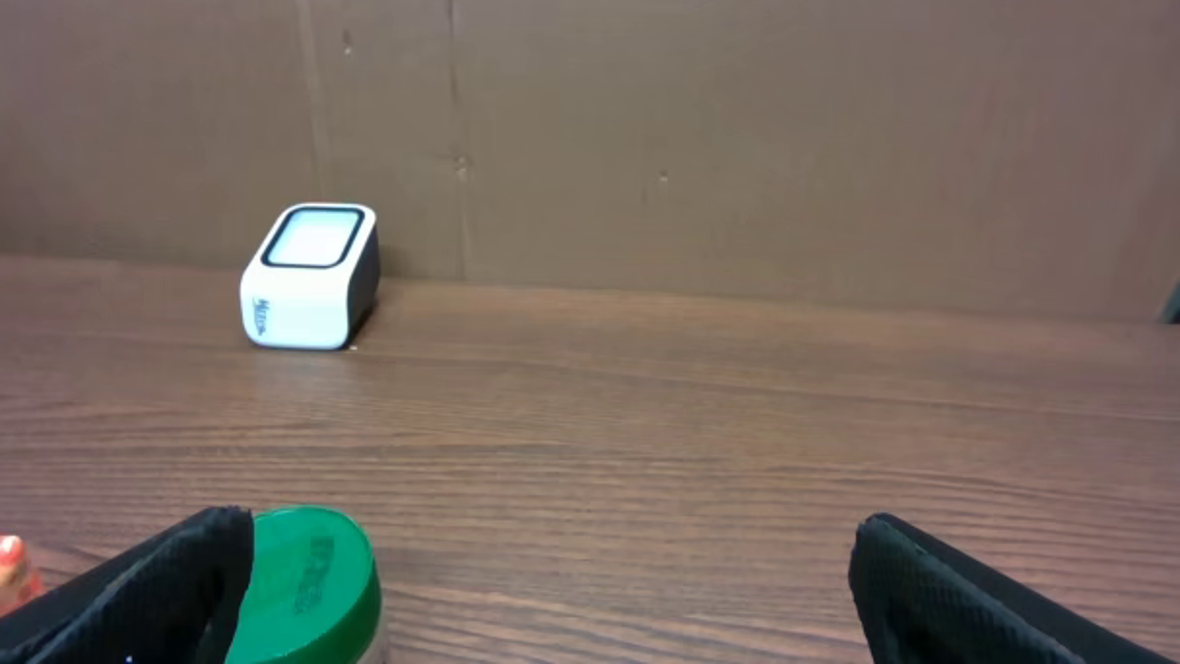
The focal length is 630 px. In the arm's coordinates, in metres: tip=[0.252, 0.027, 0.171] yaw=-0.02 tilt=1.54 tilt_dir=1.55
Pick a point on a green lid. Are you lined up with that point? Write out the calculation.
Green lid: pixel (311, 608)
Where the gripper would land if lowered straight down: below the image
Offset right in the image ≈ -0.076 m
Offset up in the image ≈ 0.065 m
Image right, in the arm's axes = (cos(yaw), sin(yaw)) = (cos(-0.02), sin(-0.02)) = (1.000, -0.020)
Image up, in the arm's axes = (-sin(yaw), cos(yaw)) = (0.020, 1.000)
Move = offset right × image right + offset up × image up = -0.076 × (1.000, -0.020) + 0.065 × (0.020, 1.000) = (-0.075, 0.067) m
Target = tip + move = (0.252, 0.027) + (-0.075, 0.067) = (0.177, 0.094) m
Distance to move = √((-0.075)² + 0.067²) = 0.101 m
Lined up (within 0.02 m)? 0.101 ≥ 0.02, so no
